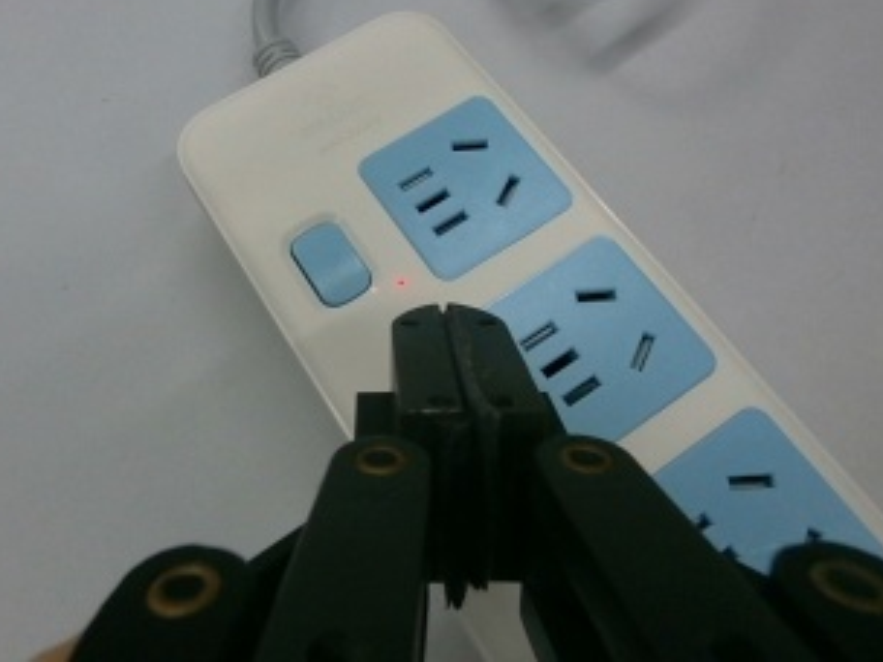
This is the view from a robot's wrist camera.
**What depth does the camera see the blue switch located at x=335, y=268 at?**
It's about 128 millimetres away.

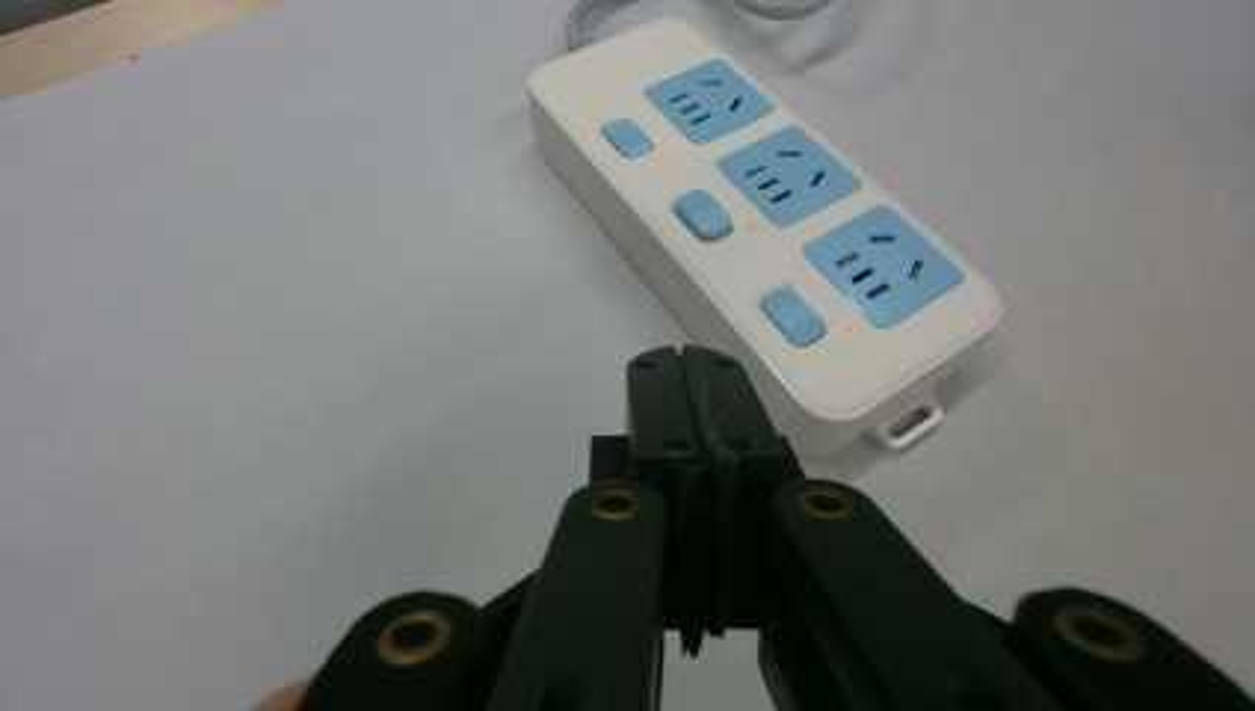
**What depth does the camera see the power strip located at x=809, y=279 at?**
It's about 181 millimetres away.

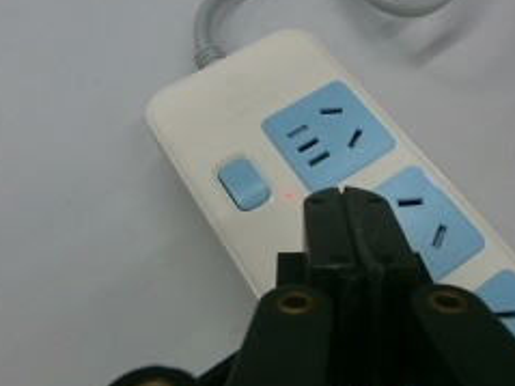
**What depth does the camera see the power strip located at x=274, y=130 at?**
It's about 159 millimetres away.

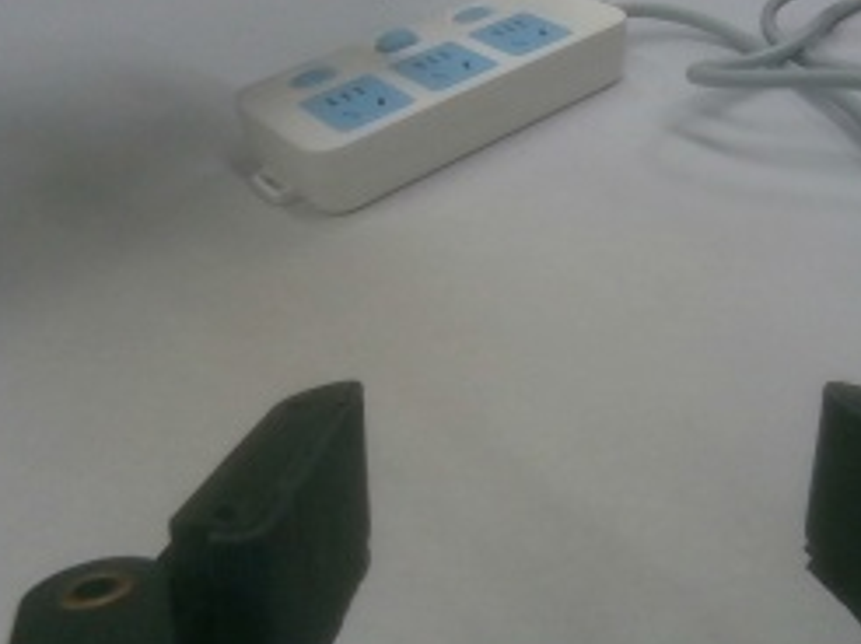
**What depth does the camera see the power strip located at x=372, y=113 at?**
It's about 274 millimetres away.

